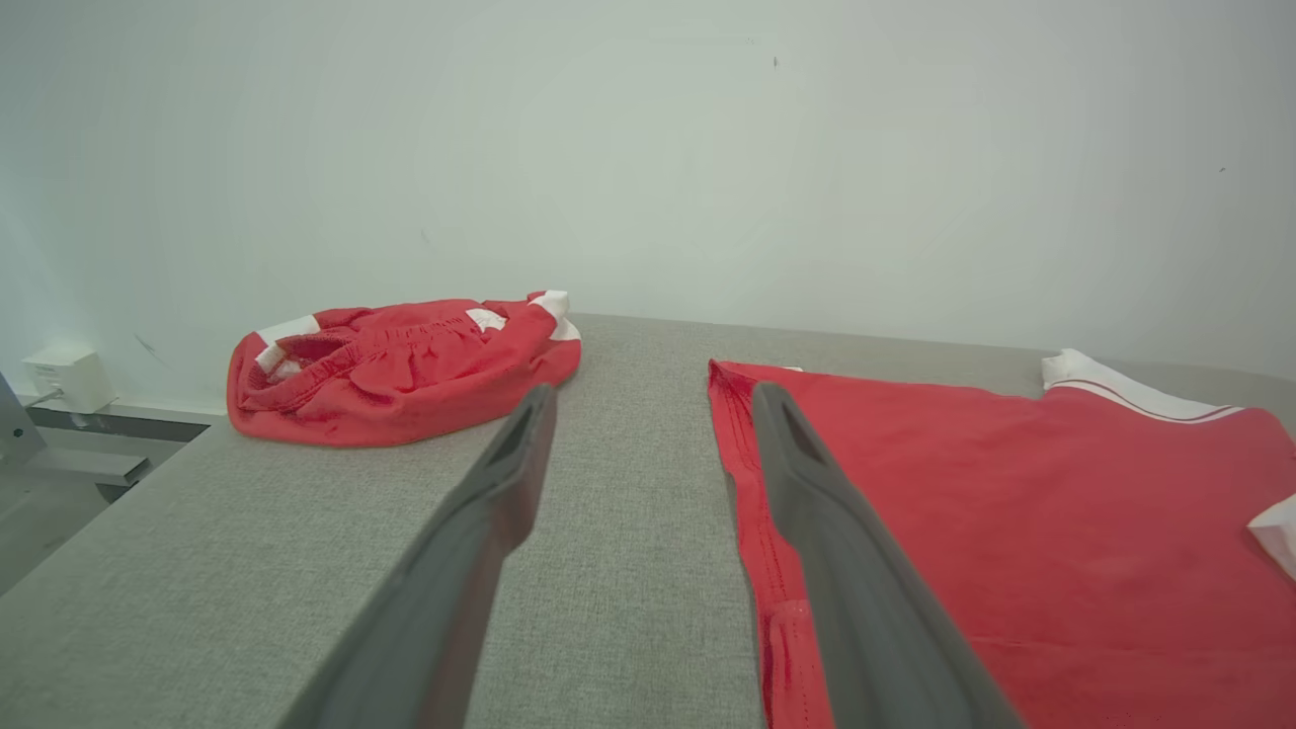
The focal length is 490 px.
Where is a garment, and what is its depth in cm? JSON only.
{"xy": [389, 376], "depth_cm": 30.2}
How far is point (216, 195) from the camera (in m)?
0.615
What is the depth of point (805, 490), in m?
0.082
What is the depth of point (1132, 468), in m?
0.310
